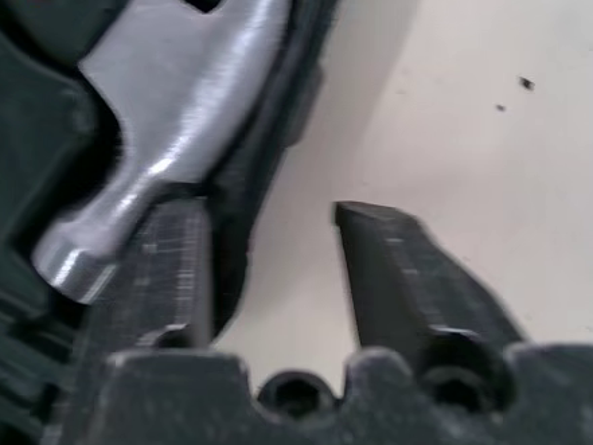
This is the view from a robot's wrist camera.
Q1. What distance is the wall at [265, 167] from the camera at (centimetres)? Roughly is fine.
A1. 10

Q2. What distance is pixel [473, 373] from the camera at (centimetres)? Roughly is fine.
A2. 7

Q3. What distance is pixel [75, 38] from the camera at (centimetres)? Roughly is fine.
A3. 10

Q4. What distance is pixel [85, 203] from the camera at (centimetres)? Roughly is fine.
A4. 10

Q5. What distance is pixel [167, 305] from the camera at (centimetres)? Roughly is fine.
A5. 7

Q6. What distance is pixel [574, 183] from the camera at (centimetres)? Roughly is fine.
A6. 12

